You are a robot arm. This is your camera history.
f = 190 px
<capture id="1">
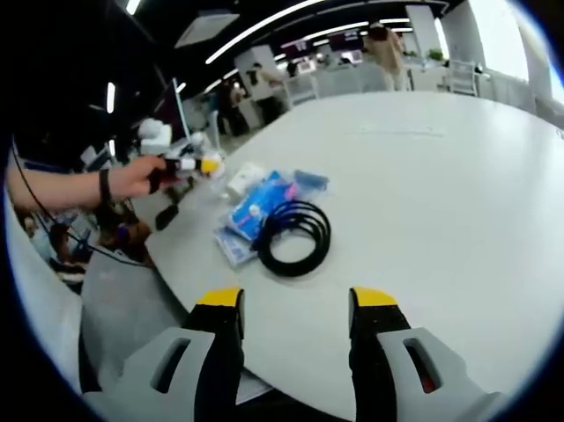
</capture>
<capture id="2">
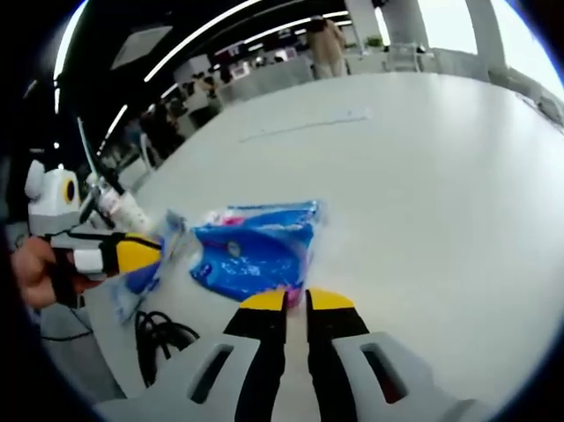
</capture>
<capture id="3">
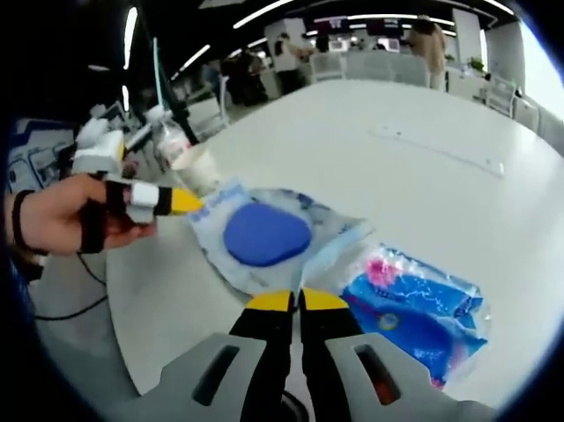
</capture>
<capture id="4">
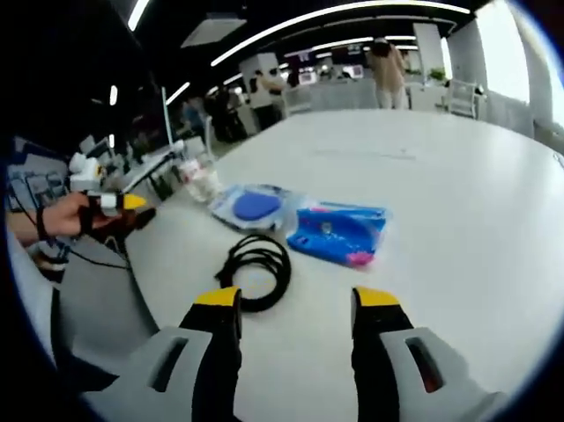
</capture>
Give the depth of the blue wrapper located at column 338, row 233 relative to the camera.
Around 258 millimeters
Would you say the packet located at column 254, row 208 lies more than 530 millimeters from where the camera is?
Nope
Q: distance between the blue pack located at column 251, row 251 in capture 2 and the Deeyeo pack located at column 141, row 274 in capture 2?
Around 182 millimeters
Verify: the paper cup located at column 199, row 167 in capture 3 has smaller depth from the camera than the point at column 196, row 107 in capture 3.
Yep
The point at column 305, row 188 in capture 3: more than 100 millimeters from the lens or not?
Yep
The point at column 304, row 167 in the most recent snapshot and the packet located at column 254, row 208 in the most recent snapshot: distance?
Around 183 millimeters
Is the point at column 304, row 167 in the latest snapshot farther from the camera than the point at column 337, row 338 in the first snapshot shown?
Yep
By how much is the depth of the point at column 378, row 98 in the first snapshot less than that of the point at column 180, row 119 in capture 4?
3025 millimeters
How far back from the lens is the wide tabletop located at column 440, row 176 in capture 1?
Around 251 millimeters
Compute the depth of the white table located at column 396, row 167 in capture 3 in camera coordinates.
Around 234 millimeters
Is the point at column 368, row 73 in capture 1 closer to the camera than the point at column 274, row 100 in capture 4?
Yep
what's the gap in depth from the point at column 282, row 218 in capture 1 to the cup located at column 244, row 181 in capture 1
Around 102 millimeters
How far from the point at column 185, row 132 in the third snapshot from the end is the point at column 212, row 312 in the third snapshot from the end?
Around 4288 millimeters
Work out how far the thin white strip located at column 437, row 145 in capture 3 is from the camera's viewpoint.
Around 248 millimeters
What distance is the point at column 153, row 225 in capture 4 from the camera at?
Around 467 millimeters
